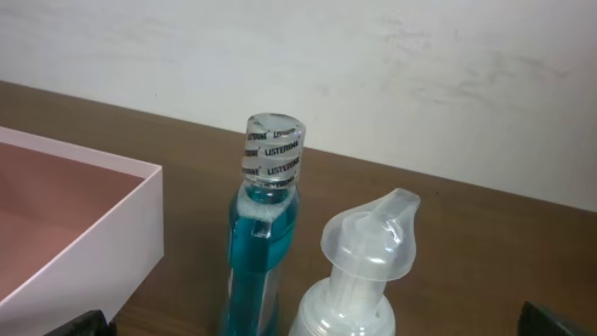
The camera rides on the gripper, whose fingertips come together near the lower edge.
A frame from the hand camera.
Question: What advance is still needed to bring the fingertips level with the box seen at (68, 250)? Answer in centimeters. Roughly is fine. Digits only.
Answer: 11

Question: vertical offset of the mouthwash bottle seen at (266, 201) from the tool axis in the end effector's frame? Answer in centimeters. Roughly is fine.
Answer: 2 down

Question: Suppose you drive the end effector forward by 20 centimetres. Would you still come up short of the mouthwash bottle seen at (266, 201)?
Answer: no

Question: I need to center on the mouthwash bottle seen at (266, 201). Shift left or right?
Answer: left

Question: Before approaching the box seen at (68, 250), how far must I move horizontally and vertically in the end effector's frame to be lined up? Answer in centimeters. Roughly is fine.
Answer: 13 to the left and 5 down

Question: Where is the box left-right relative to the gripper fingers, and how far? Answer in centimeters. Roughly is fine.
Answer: 13 to the left

